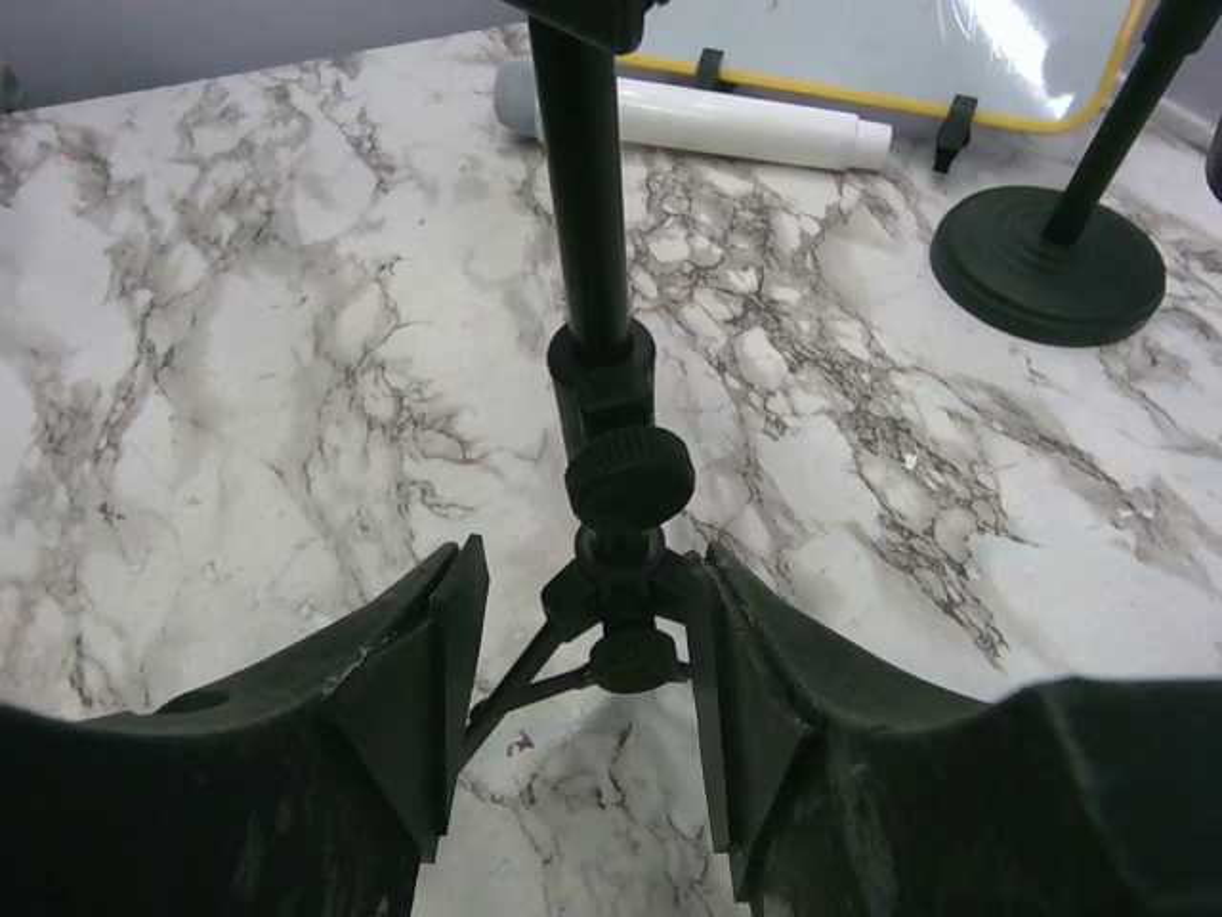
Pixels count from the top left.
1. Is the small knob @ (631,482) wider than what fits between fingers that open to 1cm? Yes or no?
Yes
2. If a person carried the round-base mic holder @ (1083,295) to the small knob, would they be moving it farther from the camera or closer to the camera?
Closer
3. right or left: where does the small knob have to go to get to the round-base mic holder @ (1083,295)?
Right
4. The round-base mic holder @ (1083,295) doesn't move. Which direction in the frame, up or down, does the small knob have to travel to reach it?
Up
